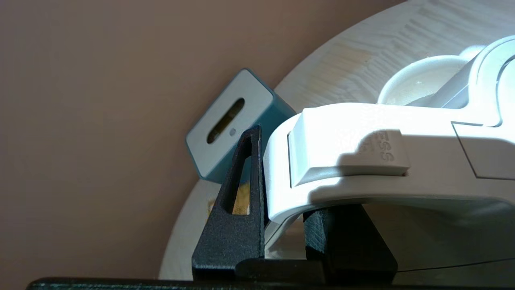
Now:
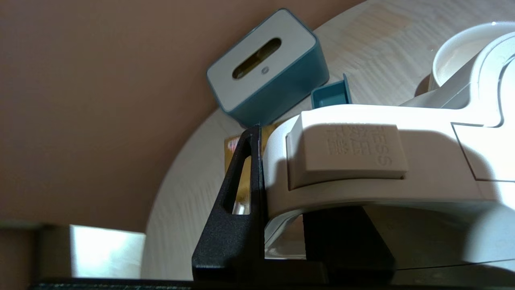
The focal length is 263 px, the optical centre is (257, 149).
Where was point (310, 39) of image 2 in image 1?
[268, 95]
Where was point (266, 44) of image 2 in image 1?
[232, 106]
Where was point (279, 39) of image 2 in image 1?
[243, 99]
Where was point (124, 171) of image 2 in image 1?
[131, 240]
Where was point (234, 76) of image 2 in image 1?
[208, 141]
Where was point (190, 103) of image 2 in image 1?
[179, 168]
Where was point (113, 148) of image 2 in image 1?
[115, 222]
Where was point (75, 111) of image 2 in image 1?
[72, 197]
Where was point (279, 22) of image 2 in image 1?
[242, 83]
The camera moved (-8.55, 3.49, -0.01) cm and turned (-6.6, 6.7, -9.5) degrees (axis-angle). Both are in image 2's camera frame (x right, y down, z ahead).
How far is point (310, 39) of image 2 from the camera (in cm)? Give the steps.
Match in image 1: (268, 95)
Lens distortion: small
Corrected for the turn = (268, 95) rotated by (6.6, -6.7, 9.5) degrees = (249, 63)
Parallax in x = 249 − 310 = -61 px
Pixels from centre = 249 − 257 = -8 px
Depth = (focal length × move right − pixels from centre × move ahead) / parallax = (263 × (-8.55) − (-8) × (-0.01)) / (-61) = (-2248.65 − 0.08) / (-61) = -2248.73 / (-61) = 36.9 cm
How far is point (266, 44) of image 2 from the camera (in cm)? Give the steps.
Match in image 1: (232, 106)
Lens distortion: small
Corrected for the turn = (232, 106) rotated by (6.6, -6.7, 9.5) degrees = (210, 67)
Parallax in x = 210 − 266 = -56 px
Pixels from centre = 210 − 257 = -47 px
Depth = (focal length × move right − pixels from centre × move ahead) / parallax = (263 × (-8.55) − (-47) × (-0.01)) / (-56) = (-2248.65 − 0.47) / (-56) = -2249.12 / (-56) = 40.2 cm
